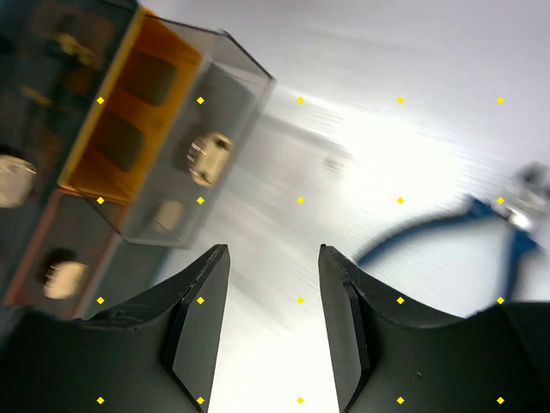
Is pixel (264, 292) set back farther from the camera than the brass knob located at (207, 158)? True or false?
true
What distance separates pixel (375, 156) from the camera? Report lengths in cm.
30.3
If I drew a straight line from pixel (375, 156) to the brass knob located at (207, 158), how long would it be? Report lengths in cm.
15.1
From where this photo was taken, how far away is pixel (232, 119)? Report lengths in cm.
39.3
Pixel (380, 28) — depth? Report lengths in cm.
32.5
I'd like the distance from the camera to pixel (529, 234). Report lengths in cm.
22.9
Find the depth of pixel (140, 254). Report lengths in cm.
38.6
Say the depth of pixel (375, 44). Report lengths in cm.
32.4
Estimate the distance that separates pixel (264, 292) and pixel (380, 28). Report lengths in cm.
28.1
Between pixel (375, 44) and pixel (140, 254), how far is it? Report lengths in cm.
33.3
